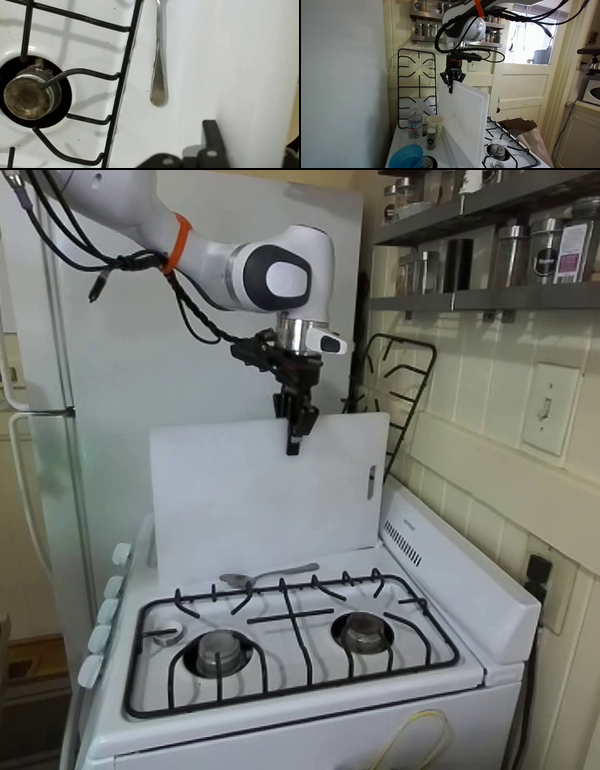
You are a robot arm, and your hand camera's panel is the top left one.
Who's closer to the camera, point [130, 44] or point [271, 156]?
Answer:
point [271, 156]
Let me check the distance from point [110, 163] to point [271, 156]. Report lengths in metres.
Answer:
0.341 m
distance camera point [22, 127]
Report lengths in metres.
Answer:
0.435 m
Tell me how far into the scene point [110, 163] sits, measured from the camera. Report lengths in metres.
Answer:
0.418 m
Please give distance of point [130, 44] from point [42, 97]. Report lengths in metres.
Answer:
0.135 m
